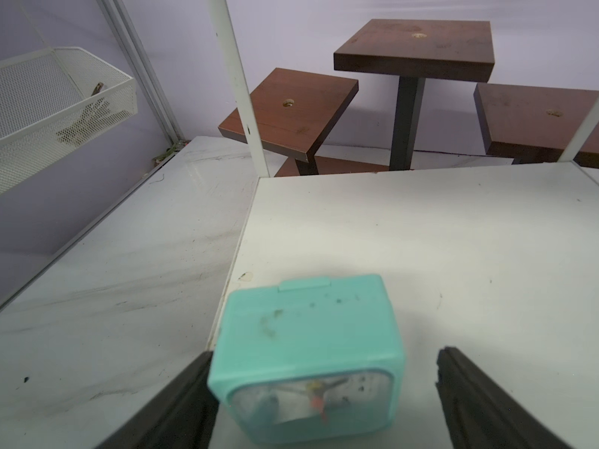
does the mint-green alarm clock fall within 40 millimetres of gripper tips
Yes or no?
Yes.
